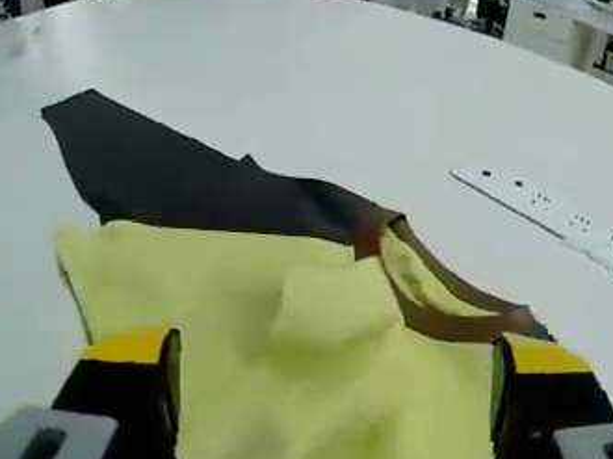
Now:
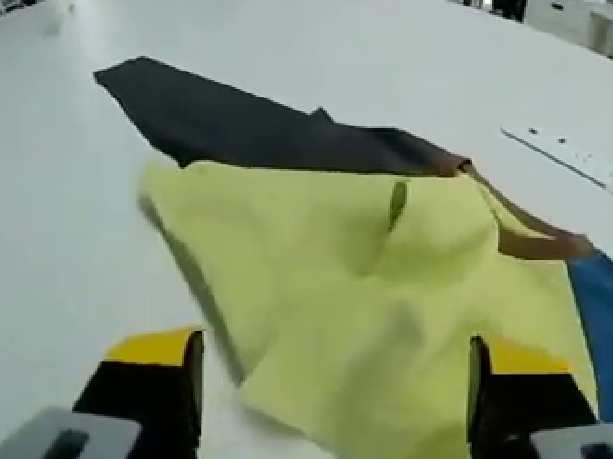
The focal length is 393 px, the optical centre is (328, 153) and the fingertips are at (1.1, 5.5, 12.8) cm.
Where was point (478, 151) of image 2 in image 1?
[419, 201]
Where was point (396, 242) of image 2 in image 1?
[281, 334]
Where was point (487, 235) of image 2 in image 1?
[390, 324]
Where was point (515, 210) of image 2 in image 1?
[447, 278]
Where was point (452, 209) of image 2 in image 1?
[346, 304]
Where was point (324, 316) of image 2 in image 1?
[208, 403]
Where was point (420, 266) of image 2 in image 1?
[308, 362]
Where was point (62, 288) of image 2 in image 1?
out of view
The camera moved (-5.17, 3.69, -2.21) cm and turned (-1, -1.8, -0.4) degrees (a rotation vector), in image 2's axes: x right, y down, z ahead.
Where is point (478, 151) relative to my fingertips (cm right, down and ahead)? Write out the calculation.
Match in image 1: (419, 201)
Lens distortion: too large to triangulate
Depth by eye: about 34.0 cm
Right of the camera: about 13.6 cm
Down from the camera: about -0.2 cm
Offset = (right, down, depth) - fingertips = (13.6, -0.2, 34.0) - (1.1, 5.5, 12.8) = (12.5, -5.7, 21.2) cm
Would closing now pinch that exact spot? no
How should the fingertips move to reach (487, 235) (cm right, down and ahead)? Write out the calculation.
Match in image 1: (390, 324)
Lens distortion: too large to triangulate
Depth by eye: about 19.6 cm
Right of the camera: about 8.5 cm
Down from the camera: about 4.4 cm
Offset = (right, down, depth) - fingertips = (8.5, 4.4, 19.6) - (1.1, 5.5, 12.8) = (7.4, -1.1, 6.8) cm
Would closing now pinch that exact spot? no
